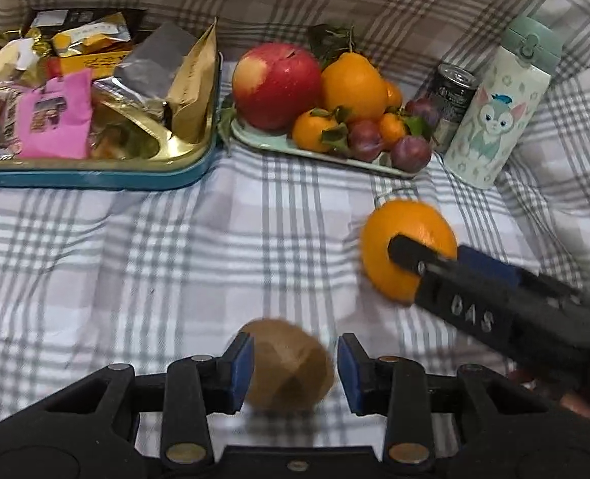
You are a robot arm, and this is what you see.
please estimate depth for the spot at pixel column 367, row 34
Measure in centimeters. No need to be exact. 35
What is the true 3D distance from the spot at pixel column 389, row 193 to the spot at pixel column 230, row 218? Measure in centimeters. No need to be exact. 15
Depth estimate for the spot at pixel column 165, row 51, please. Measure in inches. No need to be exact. 12
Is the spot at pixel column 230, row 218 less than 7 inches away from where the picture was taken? Nope.
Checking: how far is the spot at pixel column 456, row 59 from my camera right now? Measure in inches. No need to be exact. 15
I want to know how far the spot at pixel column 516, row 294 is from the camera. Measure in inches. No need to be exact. 6
